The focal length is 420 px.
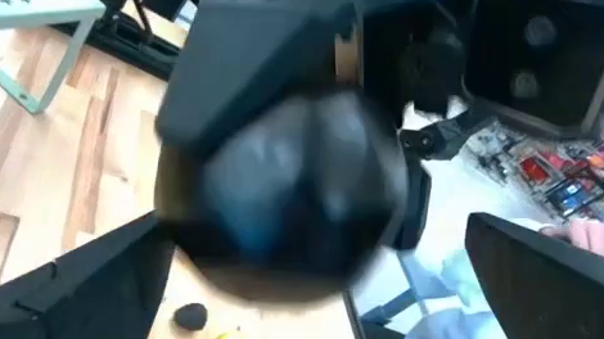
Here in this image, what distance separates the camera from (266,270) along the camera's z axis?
0.086 meters

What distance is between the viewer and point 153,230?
3.65 inches

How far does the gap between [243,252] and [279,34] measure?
44 mm

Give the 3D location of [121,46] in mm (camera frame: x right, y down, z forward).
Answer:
(-235, -159, 524)

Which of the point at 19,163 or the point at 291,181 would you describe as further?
the point at 19,163

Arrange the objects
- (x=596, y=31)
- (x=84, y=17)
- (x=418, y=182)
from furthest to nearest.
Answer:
(x=84, y=17), (x=418, y=182), (x=596, y=31)

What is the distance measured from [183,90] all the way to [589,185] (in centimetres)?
521.8

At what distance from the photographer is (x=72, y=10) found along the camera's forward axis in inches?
11.91

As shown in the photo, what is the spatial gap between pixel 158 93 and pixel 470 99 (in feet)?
1.556

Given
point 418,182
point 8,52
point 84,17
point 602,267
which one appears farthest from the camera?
point 8,52

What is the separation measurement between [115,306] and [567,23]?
13.5 cm

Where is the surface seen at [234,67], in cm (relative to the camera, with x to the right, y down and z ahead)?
(-1.3, -2.0, 7.8)

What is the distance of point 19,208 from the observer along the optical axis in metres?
0.320

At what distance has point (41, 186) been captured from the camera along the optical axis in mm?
344

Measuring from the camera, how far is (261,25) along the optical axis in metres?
0.082

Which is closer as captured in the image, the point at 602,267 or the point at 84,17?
the point at 602,267

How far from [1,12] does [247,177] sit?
26.8 cm

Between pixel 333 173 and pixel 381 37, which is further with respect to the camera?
pixel 381 37

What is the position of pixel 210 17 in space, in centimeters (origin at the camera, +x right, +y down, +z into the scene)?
(-2.0, -3.2, 8.7)

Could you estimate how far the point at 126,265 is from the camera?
0.261 ft

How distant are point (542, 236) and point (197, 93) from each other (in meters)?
0.078

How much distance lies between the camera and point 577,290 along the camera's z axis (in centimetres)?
7.5

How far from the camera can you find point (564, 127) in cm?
13.1
